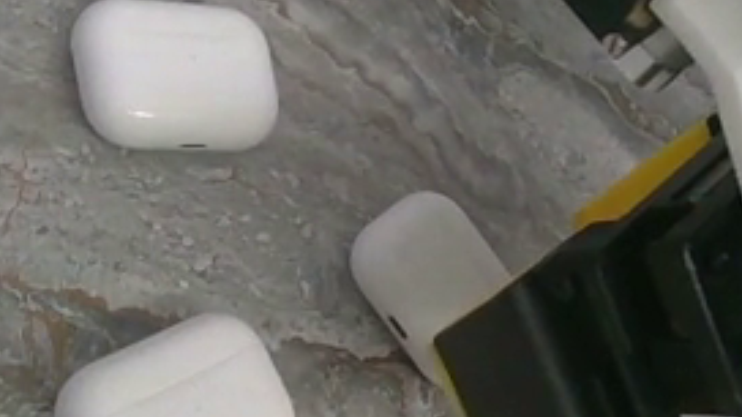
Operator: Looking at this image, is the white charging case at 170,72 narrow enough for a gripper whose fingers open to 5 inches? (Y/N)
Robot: Y
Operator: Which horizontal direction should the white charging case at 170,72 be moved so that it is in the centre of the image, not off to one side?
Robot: right
